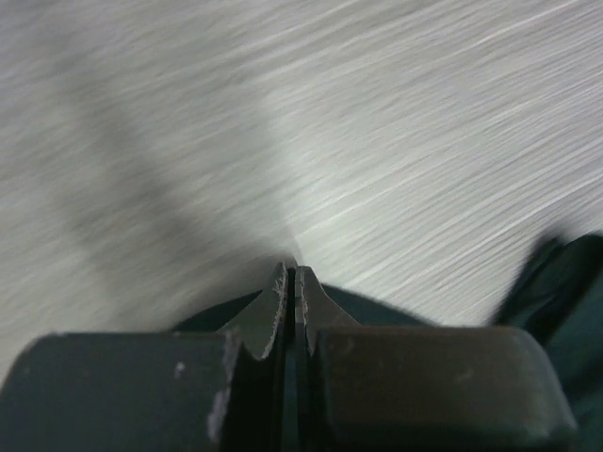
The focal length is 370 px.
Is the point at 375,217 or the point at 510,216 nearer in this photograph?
the point at 375,217

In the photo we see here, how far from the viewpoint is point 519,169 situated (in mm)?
179

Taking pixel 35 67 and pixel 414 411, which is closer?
pixel 414 411

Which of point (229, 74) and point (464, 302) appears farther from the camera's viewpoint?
point (464, 302)

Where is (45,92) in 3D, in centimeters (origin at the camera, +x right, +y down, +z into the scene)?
(-8.1, -4.3, 11.6)

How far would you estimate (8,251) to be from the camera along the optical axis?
121 millimetres

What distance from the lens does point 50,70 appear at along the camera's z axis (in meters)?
0.115

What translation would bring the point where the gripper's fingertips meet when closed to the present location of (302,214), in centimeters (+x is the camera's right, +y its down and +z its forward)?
(0.4, -2.4, 0.1)

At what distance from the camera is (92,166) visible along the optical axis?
12.4cm

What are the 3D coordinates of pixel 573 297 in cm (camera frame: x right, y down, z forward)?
(13.7, 3.5, 18.5)

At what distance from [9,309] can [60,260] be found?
0.91 inches

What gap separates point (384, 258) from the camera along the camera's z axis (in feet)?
0.545

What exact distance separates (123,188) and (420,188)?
12.0 centimetres

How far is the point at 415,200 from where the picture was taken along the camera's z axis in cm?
16.5

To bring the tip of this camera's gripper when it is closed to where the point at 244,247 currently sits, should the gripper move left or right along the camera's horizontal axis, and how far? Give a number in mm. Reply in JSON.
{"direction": "left", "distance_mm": 19}

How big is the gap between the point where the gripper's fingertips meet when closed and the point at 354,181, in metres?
0.046

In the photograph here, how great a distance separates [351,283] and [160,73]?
0.111 meters

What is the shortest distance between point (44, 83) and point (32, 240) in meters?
0.051

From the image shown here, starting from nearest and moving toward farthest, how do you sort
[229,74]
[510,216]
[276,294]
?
[276,294] → [229,74] → [510,216]

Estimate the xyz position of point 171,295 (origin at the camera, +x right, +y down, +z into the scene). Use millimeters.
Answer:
(-50, 26, 140)

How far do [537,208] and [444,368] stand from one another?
191 mm

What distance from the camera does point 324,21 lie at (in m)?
0.137

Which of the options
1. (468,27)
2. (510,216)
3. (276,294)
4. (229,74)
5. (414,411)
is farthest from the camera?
(510,216)

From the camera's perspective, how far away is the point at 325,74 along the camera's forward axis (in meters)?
0.142

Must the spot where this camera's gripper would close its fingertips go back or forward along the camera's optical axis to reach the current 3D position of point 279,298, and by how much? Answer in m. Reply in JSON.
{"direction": "back", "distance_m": 0.043}

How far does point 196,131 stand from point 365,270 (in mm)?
91

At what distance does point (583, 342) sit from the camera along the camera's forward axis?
0.627 ft
